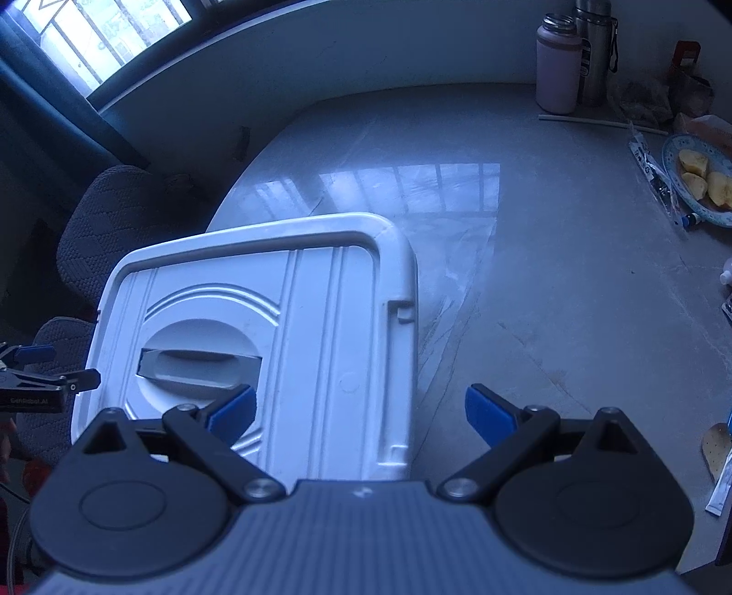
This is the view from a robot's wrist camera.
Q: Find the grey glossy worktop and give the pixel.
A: (526, 275)
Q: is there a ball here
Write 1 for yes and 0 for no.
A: 0
